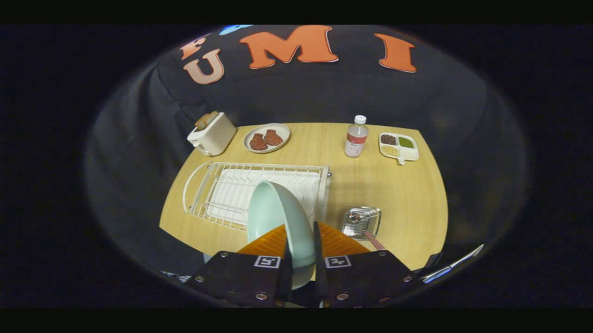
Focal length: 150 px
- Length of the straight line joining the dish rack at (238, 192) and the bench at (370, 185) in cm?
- 43.4 centimeters.
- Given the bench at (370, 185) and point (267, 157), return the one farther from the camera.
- Point (267, 157).
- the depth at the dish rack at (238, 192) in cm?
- 47.8 centimeters.
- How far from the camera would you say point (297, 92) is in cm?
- 54.9 centimeters.
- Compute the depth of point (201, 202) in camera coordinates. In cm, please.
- 46.9 centimeters.
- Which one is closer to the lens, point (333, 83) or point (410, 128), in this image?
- Point (333, 83).
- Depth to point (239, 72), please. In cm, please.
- 46.9 centimeters.
